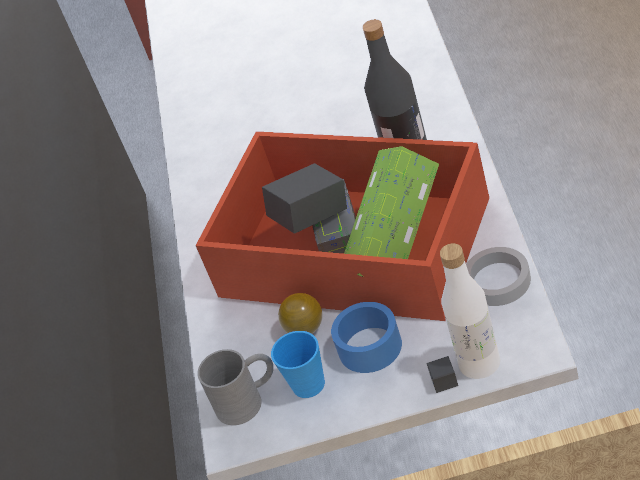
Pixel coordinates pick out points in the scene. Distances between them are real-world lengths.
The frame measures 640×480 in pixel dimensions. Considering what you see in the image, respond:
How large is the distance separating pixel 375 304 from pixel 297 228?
172 millimetres

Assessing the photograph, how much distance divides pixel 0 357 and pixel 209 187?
0.487 m

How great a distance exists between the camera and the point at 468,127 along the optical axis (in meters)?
2.322

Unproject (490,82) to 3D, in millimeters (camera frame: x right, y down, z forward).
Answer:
(479, -443, 3861)

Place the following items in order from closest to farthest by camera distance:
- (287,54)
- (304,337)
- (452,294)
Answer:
(452,294)
(304,337)
(287,54)

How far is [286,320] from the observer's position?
2.040 metres

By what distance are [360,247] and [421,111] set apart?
16.80 inches

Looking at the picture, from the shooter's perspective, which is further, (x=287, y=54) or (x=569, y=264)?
(x=569, y=264)

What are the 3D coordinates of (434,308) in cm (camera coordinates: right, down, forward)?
(16.8, 10.1, 201.8)

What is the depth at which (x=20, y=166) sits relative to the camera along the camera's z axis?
2.571 metres

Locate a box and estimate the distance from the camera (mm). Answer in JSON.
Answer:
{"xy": [304, 198], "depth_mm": 2069}

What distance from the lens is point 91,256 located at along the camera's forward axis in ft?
9.667

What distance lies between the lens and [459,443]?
3023 millimetres

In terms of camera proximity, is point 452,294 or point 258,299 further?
point 258,299

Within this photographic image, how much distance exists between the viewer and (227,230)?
7.130 feet

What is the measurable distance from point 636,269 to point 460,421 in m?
0.580

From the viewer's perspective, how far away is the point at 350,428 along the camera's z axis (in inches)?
76.19

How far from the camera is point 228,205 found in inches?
85.42

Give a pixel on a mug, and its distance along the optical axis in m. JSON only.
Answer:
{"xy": [232, 385], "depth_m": 1.933}
